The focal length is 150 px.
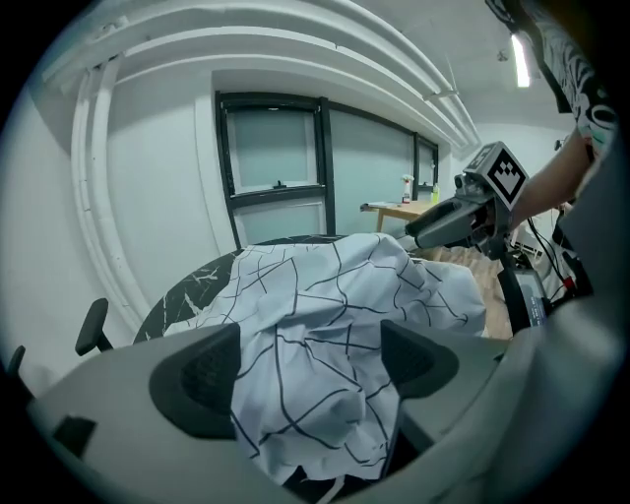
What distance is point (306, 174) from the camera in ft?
4.218

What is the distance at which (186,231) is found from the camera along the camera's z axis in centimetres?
71.9

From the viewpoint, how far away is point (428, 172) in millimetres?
2155

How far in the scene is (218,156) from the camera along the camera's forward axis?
83.2 centimetres

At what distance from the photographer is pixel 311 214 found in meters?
1.420

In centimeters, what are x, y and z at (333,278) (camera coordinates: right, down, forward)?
(2.6, 3.8, 18.5)

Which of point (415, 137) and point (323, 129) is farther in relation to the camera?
point (415, 137)

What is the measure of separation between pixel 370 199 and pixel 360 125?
848 millimetres

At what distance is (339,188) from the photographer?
1.420 metres

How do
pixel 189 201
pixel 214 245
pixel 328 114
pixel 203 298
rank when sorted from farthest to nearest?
pixel 328 114 > pixel 214 245 > pixel 189 201 > pixel 203 298

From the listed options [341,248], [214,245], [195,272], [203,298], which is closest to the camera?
[341,248]

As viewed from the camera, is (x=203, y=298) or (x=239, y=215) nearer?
(x=203, y=298)

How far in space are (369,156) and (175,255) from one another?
199.1 centimetres

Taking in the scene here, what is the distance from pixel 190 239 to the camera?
0.744 meters

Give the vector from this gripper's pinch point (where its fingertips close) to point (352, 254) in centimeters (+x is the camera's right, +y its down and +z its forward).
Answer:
(4.5, -4.5, 8.3)

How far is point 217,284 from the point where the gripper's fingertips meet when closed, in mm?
376

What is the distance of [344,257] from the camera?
0.192 m

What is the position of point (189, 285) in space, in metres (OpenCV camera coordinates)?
(-0.366, 0.112, 0.360)

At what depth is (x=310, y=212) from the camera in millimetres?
1407

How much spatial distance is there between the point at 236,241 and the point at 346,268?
1175 mm

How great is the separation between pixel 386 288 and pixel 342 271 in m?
0.069

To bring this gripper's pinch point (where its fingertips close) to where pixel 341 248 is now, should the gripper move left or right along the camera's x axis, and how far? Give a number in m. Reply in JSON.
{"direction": "right", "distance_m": 0.031}

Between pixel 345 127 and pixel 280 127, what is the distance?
66.6cm

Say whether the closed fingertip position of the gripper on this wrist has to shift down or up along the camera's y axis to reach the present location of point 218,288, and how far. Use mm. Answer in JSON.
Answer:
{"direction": "down", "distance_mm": 54}

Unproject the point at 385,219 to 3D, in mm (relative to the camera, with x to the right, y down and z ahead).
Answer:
(1020, -415, 1942)

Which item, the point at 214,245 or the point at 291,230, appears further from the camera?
the point at 291,230

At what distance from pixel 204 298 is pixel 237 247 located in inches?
36.99
